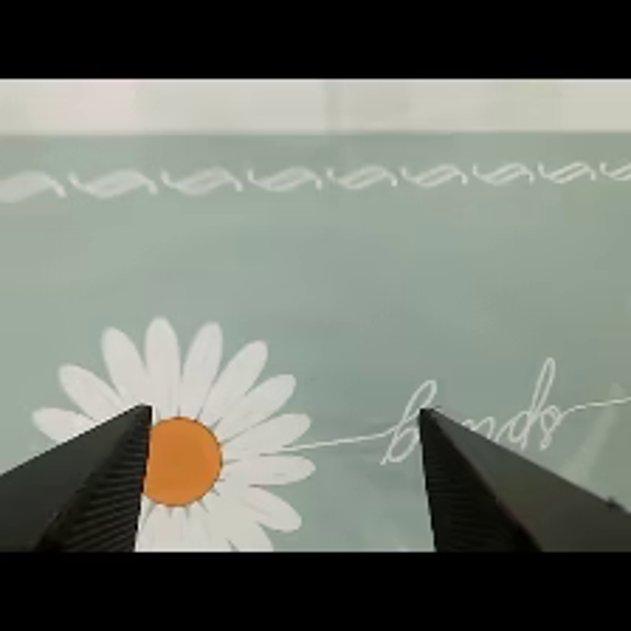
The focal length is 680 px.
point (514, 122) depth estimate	12.6 inches
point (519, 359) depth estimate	13.2 inches
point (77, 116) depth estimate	10.3 inches
